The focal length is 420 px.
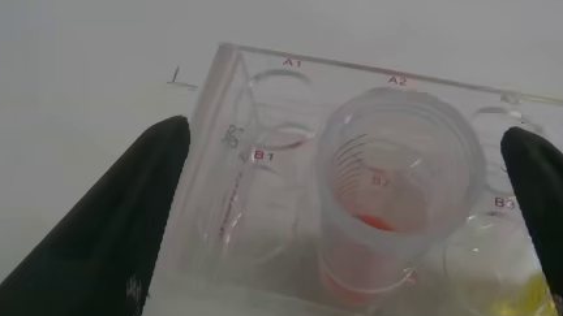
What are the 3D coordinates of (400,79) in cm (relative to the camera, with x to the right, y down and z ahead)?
(6.6, -4.3, 22.8)

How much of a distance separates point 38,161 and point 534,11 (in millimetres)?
291

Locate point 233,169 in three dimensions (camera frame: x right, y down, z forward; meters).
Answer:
(-0.023, 0.006, 0.214)

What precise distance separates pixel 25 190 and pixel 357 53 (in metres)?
0.189

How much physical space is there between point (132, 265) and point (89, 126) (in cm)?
16.8

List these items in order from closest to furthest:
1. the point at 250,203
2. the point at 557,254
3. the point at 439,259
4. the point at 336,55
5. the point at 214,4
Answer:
the point at 557,254 → the point at 439,259 → the point at 250,203 → the point at 336,55 → the point at 214,4

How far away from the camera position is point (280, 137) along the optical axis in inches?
8.62

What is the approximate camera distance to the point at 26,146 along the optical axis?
0.761ft

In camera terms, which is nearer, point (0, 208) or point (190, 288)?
point (190, 288)

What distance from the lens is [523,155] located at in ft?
0.342

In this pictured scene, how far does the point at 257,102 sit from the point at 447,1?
131 millimetres

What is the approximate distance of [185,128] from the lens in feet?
0.388

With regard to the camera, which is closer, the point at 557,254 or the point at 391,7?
the point at 557,254

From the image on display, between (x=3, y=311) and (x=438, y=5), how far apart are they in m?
0.254

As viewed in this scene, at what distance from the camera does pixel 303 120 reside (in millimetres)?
222

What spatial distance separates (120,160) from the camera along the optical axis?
99 mm

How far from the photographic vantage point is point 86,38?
0.260m

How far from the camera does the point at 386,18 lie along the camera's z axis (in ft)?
0.808

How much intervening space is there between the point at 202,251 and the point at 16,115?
0.135 meters

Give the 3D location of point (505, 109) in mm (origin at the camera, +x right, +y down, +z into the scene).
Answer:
(117, -25, 212)

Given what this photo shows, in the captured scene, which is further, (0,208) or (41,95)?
(41,95)

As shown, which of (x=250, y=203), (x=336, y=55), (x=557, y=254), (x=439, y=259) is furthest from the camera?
(x=336, y=55)

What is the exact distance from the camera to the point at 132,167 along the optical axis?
0.097 metres
